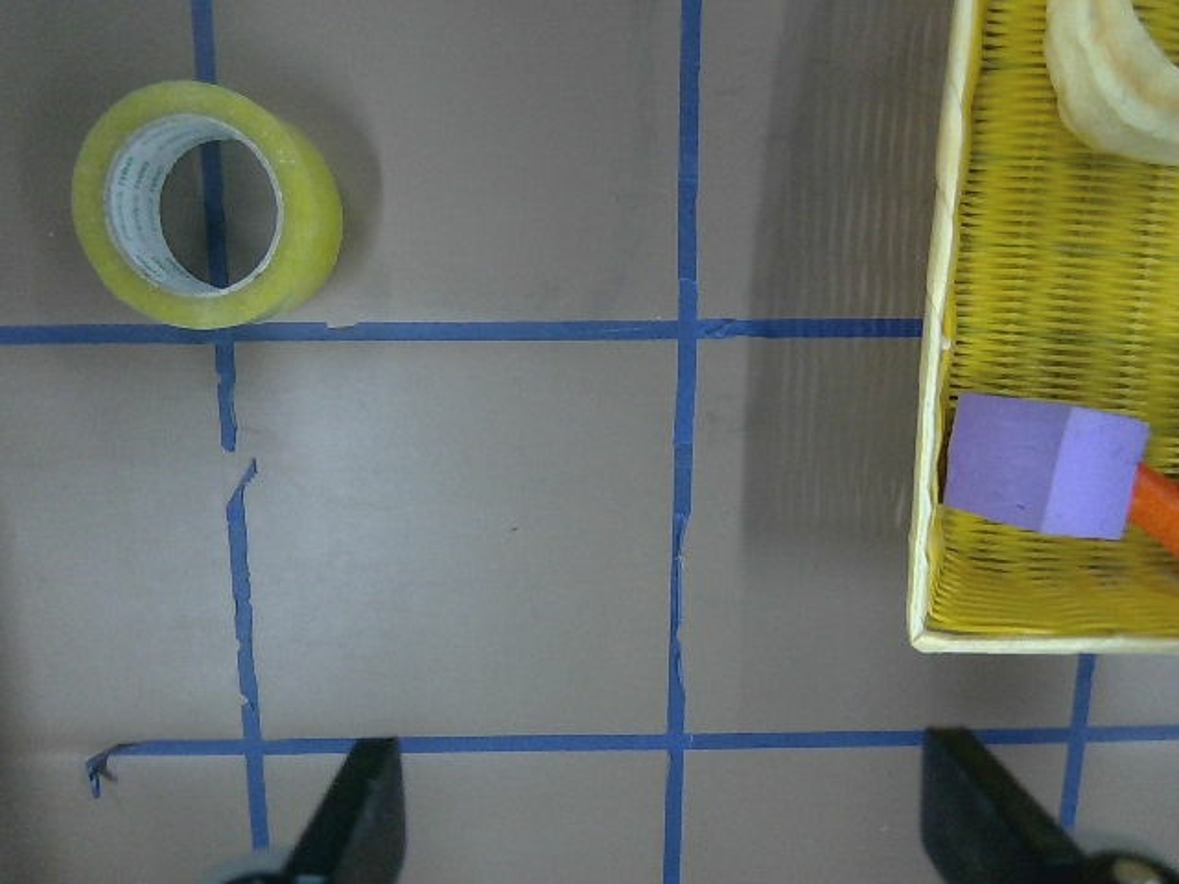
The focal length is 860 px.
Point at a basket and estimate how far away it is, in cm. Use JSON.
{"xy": [1054, 247], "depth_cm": 43.8}
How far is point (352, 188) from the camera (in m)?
0.435
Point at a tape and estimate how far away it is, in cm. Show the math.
Pixel: (161, 120)
Endpoints: (140, 310), (267, 113)
Span in pixels = sqrt((267 - 140)^2 + (310 - 113)^2) = 234 px
Real span ≈ 10.8 cm
Distance from the camera = focal length * real span / span in pixels = 860 * 10.8 / 234 = 39.7 cm
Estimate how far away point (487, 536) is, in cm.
46.8
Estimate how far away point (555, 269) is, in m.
0.443
